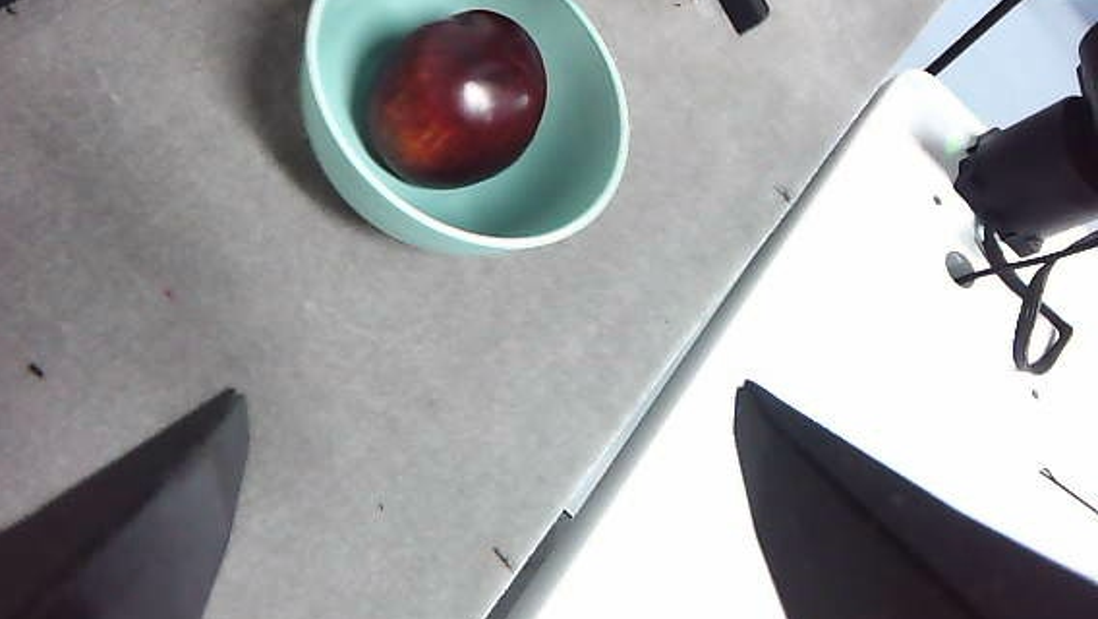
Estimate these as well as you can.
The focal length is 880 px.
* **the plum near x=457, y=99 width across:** 0.06 meters
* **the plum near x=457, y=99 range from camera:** 0.30 meters
